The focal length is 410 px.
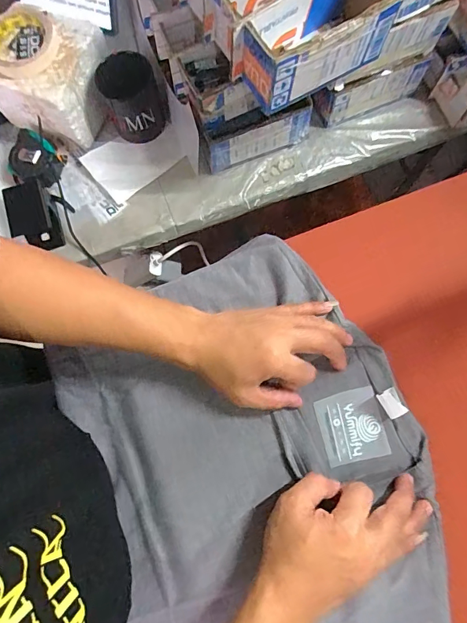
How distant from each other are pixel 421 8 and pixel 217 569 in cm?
65.1

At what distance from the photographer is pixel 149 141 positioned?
2.067 feet

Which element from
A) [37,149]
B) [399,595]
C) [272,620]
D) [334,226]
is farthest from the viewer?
[37,149]

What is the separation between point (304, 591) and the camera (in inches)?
12.58

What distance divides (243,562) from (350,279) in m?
0.307

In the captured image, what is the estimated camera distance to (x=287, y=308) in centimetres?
40.9

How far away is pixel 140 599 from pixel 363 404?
0.279m

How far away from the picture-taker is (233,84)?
0.474m

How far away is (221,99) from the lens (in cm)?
49.4

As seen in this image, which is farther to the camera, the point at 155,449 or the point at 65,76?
the point at 65,76

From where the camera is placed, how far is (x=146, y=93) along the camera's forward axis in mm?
549

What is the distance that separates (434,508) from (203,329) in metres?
0.268

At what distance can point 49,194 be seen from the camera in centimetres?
61.4

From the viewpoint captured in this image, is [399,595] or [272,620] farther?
[399,595]

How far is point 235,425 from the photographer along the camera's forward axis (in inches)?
16.07

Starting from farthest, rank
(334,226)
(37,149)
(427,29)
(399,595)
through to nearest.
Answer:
(37,149) → (427,29) → (334,226) → (399,595)

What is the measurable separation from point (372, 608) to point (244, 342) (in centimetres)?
26.2

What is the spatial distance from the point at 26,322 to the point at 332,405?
11.39 inches

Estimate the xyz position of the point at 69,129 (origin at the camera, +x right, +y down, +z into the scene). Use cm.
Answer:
(-24.0, -26.5, 58.6)

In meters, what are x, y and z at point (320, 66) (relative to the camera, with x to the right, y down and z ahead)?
(0.090, -0.253, 0.417)

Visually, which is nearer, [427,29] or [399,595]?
[399,595]

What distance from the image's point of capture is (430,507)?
1.250ft

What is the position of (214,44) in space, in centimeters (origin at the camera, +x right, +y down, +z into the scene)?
(-2.2, -31.4, 47.3)
